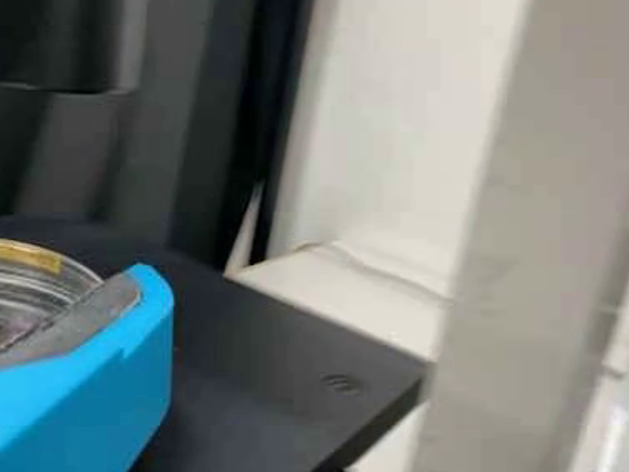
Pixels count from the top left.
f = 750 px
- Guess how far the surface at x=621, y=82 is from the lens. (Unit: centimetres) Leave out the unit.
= 13.3
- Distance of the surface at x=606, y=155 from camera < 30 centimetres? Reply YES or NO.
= YES
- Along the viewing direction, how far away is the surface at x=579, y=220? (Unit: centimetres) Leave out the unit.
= 14.4
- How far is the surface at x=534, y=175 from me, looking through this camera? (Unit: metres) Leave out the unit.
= 0.146
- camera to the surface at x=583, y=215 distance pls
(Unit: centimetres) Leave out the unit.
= 14.3
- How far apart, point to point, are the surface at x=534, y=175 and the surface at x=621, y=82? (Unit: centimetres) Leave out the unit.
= 2.2
